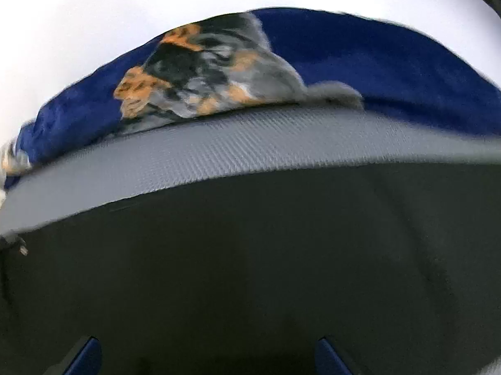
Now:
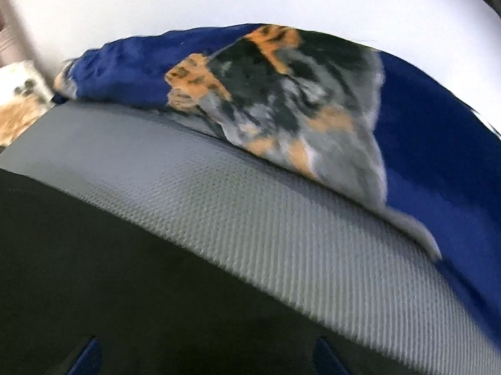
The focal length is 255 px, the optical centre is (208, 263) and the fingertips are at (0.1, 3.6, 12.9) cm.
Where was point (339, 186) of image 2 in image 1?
[273, 95]
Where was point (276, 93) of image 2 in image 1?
[200, 65]
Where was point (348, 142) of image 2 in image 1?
[260, 64]
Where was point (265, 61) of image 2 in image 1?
[184, 49]
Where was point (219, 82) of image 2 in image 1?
[158, 79]
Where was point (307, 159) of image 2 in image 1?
[243, 91]
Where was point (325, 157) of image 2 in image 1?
[253, 82]
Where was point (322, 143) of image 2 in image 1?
[246, 76]
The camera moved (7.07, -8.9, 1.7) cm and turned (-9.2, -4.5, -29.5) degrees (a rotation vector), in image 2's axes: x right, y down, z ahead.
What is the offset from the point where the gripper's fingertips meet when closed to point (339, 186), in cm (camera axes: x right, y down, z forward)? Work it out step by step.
Same point in image 1: (273, 95)
Lens distortion: too large to triangulate
Estimated depth: about 16.4 cm
Right of the camera: about 9.7 cm
Down from the camera: about -5.7 cm
From the fingertips = (right, down, depth) - fingertips = (9.7, -5.7, 16.4) - (0.1, 3.6, 12.9) = (9.6, -9.3, 3.5) cm
Would closing now pinch that exact spot? no
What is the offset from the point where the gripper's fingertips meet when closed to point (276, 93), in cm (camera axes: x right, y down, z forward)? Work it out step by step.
Same point in image 1: (200, 65)
Lens distortion: too large to triangulate
Estimated depth: about 15.6 cm
Right of the camera: about 5.1 cm
Down from the camera: about -12.9 cm
From the fingertips = (right, down, depth) - fingertips = (5.1, -12.9, 15.6) - (0.1, 3.6, 12.9) = (5.0, -16.5, 2.7) cm
Would closing now pinch that exact spot? no
